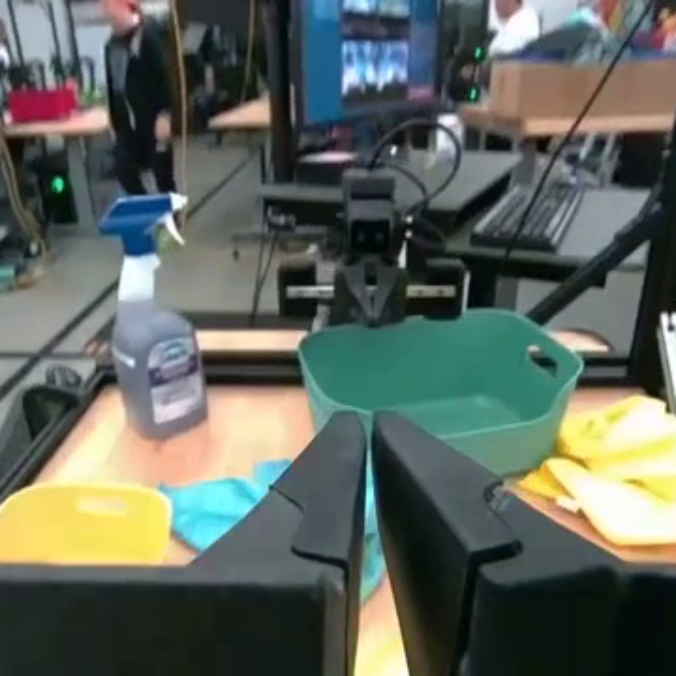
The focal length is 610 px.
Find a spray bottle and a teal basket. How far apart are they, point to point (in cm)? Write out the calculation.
Spray bottle: pixel (153, 340), depth ≈ 70.9 cm
Teal basket: pixel (476, 374), depth ≈ 76.5 cm
Offset in the image plane ≈ 39.3 cm
Depth offset = 76.5 − 70.9 = 5.6 cm
Total distance = √(offset in the image plane² + depth offset²) = √(39.3² + 5.6²) = 39.7 cm
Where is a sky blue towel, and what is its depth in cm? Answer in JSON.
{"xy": [213, 504], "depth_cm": 61.9}
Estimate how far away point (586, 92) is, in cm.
238.0
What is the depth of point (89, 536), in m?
0.551
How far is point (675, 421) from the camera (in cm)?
60.7
